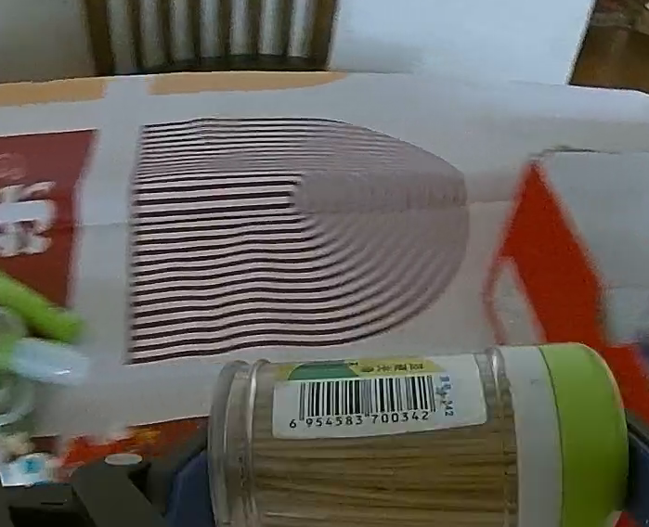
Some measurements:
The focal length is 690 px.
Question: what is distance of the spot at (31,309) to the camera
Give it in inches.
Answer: about 14.7 in

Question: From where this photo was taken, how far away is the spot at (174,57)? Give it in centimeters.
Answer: about 119.8 cm

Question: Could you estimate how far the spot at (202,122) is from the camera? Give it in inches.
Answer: about 20.5 in

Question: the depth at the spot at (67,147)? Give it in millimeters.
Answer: about 490 mm

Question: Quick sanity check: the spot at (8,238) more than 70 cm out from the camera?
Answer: no

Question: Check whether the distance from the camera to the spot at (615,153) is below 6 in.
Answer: no

